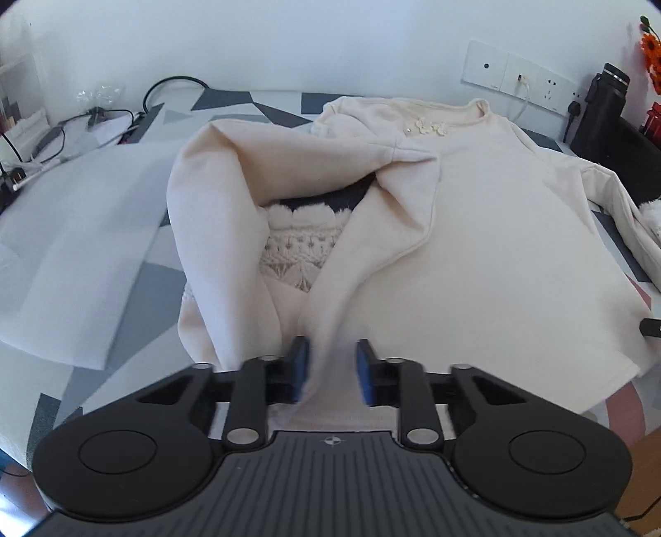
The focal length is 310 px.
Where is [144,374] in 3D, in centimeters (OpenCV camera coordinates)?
(-11.6, 6.3, 15.9)

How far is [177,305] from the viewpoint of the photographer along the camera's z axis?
0.193 metres

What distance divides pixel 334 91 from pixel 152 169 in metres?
0.342

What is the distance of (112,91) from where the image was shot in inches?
16.23

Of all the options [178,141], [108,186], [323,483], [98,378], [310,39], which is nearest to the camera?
[323,483]

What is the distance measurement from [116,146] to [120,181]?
0.401 feet

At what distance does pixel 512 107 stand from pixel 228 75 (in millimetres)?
549

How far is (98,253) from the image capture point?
0.217 meters

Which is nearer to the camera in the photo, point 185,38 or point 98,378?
point 98,378

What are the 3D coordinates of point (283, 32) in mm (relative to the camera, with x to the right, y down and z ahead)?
(-79, -401, 390)

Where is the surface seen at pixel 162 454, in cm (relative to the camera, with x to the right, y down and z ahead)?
(-3.4, 3.7, 4.8)

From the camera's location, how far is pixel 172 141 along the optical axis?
0.348 m

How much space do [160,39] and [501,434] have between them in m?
0.648

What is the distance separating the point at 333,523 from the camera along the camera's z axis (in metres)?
0.037

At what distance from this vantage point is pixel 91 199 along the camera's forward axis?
10.35 inches

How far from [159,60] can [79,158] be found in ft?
0.776

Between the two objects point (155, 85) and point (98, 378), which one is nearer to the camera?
point (98, 378)

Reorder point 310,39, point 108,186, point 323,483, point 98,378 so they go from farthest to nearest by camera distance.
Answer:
1. point 310,39
2. point 108,186
3. point 98,378
4. point 323,483

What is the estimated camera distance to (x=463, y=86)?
0.456 m

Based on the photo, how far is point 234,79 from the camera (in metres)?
0.447

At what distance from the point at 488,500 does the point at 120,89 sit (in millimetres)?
707

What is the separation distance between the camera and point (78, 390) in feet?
0.467
